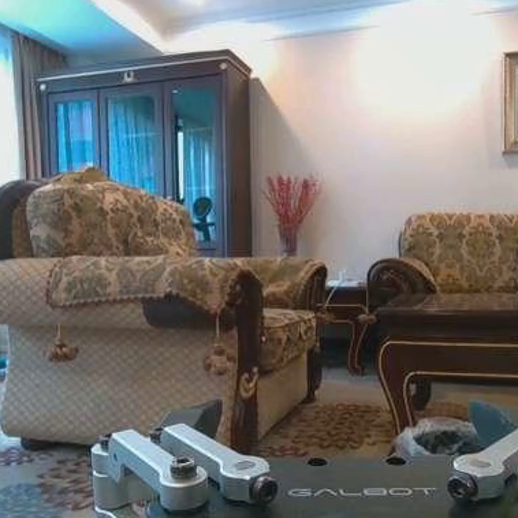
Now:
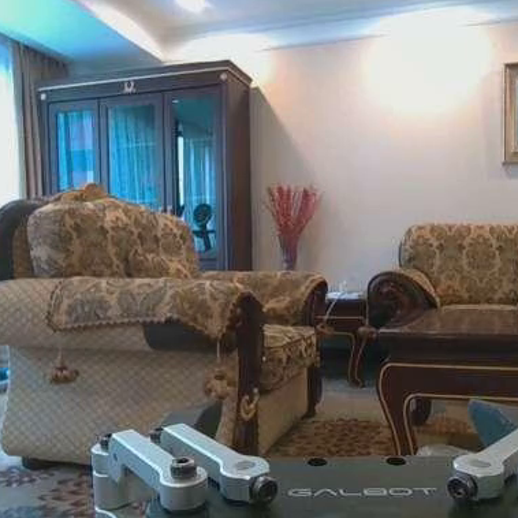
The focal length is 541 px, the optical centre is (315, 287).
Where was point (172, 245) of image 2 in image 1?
[172, 229]
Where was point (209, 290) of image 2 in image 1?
[209, 266]
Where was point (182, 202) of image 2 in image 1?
[182, 195]
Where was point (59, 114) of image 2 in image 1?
[58, 105]
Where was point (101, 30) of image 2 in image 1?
[101, 20]
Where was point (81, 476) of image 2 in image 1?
[80, 456]
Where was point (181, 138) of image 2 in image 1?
[180, 131]
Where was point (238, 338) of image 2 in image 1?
[237, 316]
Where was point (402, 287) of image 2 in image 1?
[402, 275]
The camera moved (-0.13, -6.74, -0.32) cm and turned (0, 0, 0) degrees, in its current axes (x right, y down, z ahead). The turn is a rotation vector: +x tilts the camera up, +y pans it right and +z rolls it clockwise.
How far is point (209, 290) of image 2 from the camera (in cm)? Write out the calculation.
Match in image 1: (209, 266)
Lens distortion: small
Corrected for the turn = (209, 266) rotated by (0, 0, 0) degrees = (209, 266)
Parallax in y = 266 - 290 = -24 px
Pixels from centre = 266 - 287 = -21 px
Depth = (focal length · move down - pixels from centre · move ahead) / parallax = (541 · (-6.74) - (-21) · (-0.32)) / (-24) = (-3646.34 - 6.72) / (-24) = -3653.06 / (-24) = 152.2 cm
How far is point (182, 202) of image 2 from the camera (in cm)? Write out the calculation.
Match in image 1: (182, 195)
Lens distortion: small
Corrected for the turn = (182, 195) rotated by (0, 0, 0) degrees = (182, 195)
Parallax in y = 195 - 202 = -7 px, too small to triangulate
Depth ≈ 374.2 cm
